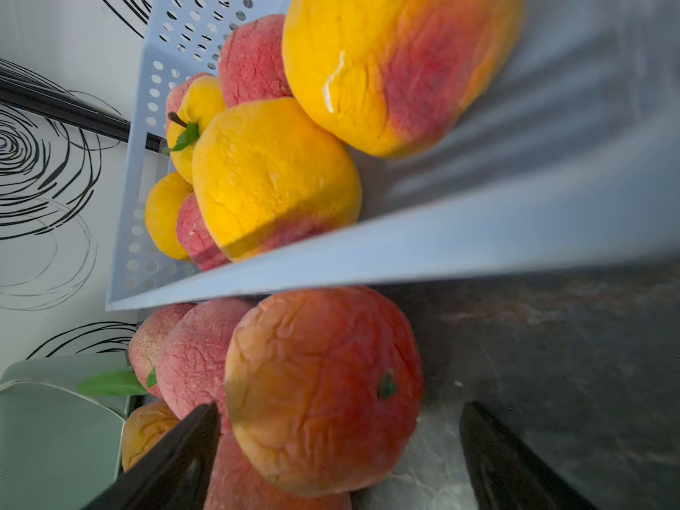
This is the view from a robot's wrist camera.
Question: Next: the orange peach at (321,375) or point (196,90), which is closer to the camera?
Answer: orange peach at (321,375)

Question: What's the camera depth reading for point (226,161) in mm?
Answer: 101

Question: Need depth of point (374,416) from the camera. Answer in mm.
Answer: 77

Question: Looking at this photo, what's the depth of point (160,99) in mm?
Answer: 294

